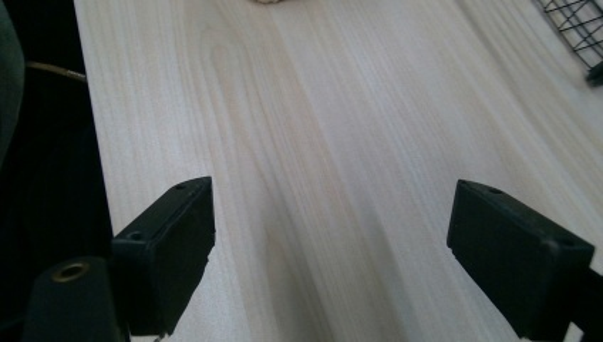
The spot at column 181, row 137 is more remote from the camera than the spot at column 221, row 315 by 2.3 cm.
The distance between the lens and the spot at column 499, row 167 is 14.5 cm.
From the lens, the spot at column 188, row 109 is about 15.8 cm away.
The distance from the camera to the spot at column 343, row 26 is 16.9 cm.
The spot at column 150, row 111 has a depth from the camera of 15.8 cm.
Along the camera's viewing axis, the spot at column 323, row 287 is 13.3 cm out.
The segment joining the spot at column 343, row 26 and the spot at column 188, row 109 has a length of 9.4 cm.
